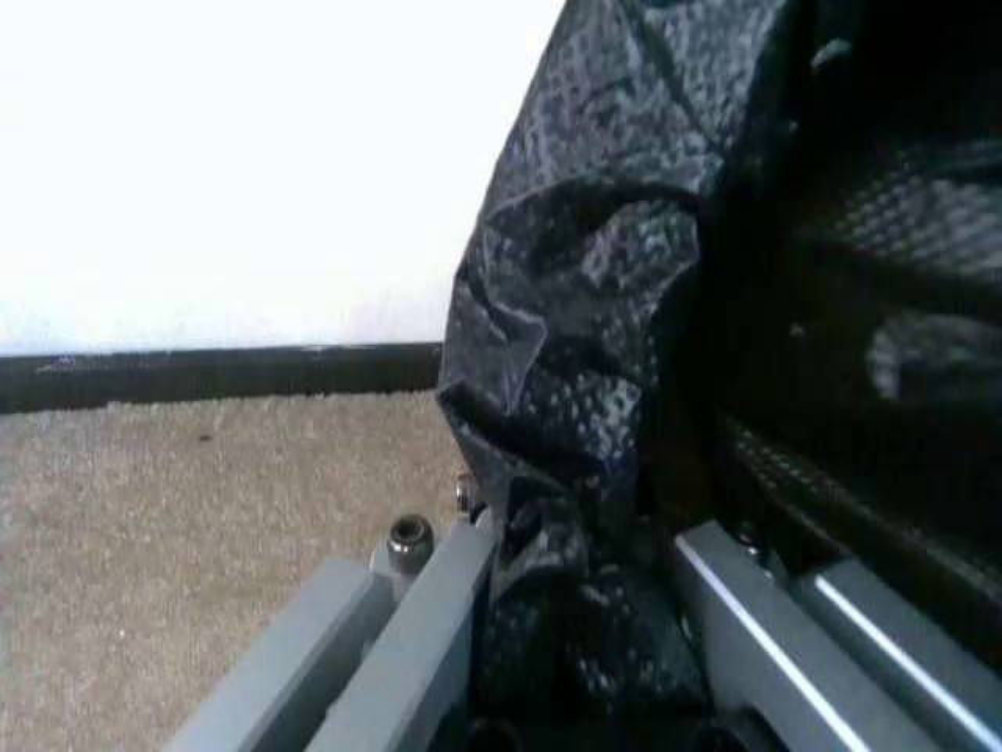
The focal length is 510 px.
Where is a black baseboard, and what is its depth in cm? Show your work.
Pixel: (68, 383)
Edge pixels: (219, 351), (221, 397)
Span in the image = √((221 - 219)² + (397 - 351)²) = 46 px
Physical span ≈ 4.0 cm
Distance = focal length · physical span / span in the image = 510 · 4.0 / 46 = 44.3 cm
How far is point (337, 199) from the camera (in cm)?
35.6
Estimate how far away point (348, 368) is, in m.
0.479
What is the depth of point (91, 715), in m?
0.354
